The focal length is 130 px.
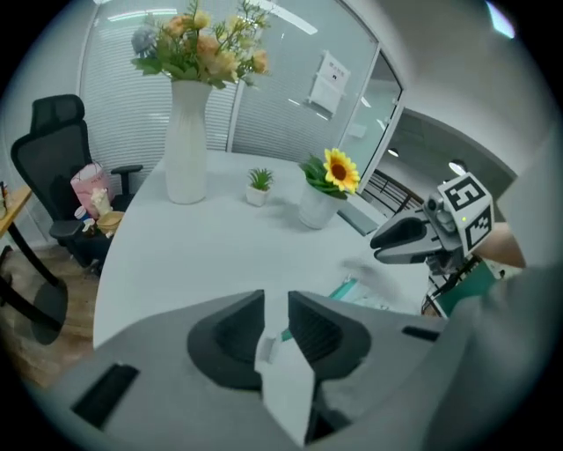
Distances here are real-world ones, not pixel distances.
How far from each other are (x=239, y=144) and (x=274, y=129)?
30.7 cm

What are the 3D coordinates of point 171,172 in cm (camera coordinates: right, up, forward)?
(-21.5, 10.7, 20.9)

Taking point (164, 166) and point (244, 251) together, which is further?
point (164, 166)

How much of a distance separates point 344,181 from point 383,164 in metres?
4.868

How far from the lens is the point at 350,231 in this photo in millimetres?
369

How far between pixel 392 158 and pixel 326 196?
4.845 metres

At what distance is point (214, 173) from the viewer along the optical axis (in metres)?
0.414

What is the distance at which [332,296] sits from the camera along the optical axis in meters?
0.183

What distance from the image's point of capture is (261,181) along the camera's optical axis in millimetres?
304

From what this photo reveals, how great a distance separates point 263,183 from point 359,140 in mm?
1887

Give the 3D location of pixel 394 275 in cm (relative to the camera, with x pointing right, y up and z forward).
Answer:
(29.8, -12.9, 27.0)

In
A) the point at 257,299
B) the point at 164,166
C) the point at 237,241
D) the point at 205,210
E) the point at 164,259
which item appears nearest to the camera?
the point at 257,299

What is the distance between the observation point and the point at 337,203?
26.4cm

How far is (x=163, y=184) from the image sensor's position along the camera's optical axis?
287 mm

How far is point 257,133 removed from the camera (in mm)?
882

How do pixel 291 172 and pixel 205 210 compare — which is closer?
pixel 205 210

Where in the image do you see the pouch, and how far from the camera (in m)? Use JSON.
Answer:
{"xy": [364, 296], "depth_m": 0.172}

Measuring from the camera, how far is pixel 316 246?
0.276 m

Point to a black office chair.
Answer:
(53, 175)
